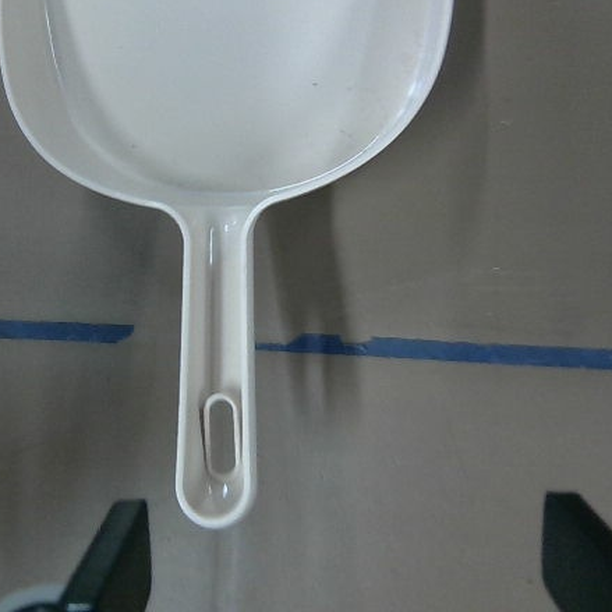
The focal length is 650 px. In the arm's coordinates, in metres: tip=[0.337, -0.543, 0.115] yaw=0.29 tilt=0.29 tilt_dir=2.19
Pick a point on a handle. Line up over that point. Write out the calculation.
Handle: at (223, 308)
Spot straight below the gripper: (349, 453)
Offset right in the image ≈ -0.043 m
Offset up in the image ≈ 0.059 m
Image right, in the arm's axes = (cos(yaw), sin(yaw)) = (cos(0.29), sin(0.29)) = (0.958, 0.286)
Image up, in the arm's axes = (-sin(yaw), cos(yaw)) = (-0.286, 0.958)
Move = offset right × image right + offset up × image up = -0.043 × (0.958, 0.286) + 0.059 × (-0.286, 0.958) = (-0.058, 0.044) m
New position = tip + move = (0.337, -0.543) + (-0.058, 0.044) = (0.279, -0.499) m
Length of the move = √((-0.058)² + 0.044²) = 0.073 m
Lined up before moving (within 0.02 m)? 0.073 ≥ 0.02, so no
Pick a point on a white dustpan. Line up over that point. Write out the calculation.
White dustpan: at (204, 82)
Spot straight below the gripper: (349, 453)
Offset right in the image ≈ -0.061 m
Offset up in the image ≈ 0.171 m
Image right, in the arm's axes = (cos(yaw), sin(yaw)) = (cos(0.29), sin(0.29)) = (0.958, 0.286)
Image up, in the arm's axes = (-sin(yaw), cos(yaw)) = (-0.286, 0.958)
Move = offset right × image right + offset up × image up = -0.061 × (0.958, 0.286) + 0.171 × (-0.286, 0.958) = (-0.107, 0.146) m
New position = tip + move = (0.337, -0.543) + (-0.107, 0.146) = (0.230, -0.397) m
Length of the move = √((-0.107)² + 0.146²) = 0.181 m
Lined up before moving (within 0.02 m)? 0.181 ≥ 0.02, so no
